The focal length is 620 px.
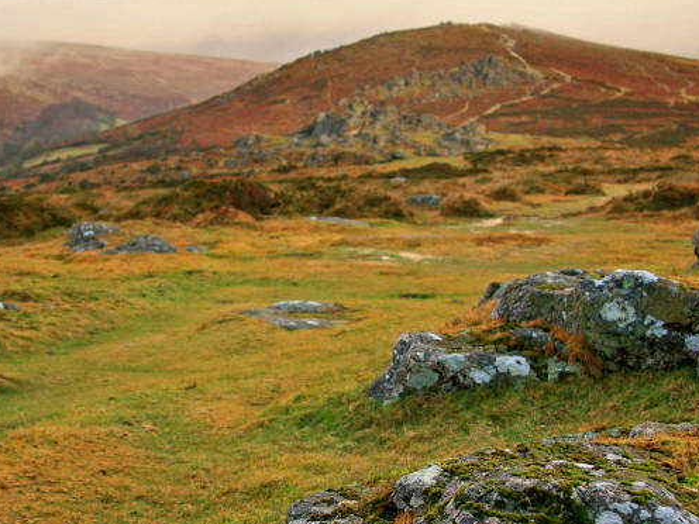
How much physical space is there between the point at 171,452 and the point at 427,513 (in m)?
6.79

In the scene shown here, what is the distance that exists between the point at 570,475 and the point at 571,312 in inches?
240

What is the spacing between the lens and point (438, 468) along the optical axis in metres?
6.10

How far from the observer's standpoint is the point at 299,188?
65472 mm

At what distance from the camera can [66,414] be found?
40.8 ft

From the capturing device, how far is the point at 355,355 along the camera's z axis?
1624 cm

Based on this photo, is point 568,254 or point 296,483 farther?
point 568,254

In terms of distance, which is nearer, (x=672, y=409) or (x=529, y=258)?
(x=672, y=409)

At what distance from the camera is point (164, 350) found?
19.1m

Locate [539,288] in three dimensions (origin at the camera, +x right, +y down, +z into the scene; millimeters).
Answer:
(3475, 482, 12208)

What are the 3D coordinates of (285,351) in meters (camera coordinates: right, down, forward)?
(-1.88, 2.58, 17.91)

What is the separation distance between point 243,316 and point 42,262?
16183mm

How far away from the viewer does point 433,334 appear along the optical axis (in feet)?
39.2

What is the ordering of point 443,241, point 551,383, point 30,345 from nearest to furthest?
point 551,383
point 30,345
point 443,241

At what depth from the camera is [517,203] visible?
60.1 meters

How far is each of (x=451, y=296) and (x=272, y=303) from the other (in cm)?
701

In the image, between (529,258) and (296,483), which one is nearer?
(296,483)

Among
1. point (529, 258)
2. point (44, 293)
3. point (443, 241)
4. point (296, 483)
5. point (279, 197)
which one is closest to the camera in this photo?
point (296, 483)

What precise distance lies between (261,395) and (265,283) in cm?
1606

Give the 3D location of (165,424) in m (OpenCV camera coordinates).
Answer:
(-3.63, 3.21, 11.95)

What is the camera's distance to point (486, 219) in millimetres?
51811

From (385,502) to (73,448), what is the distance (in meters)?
6.22

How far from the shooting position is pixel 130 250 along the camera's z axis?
1412 inches
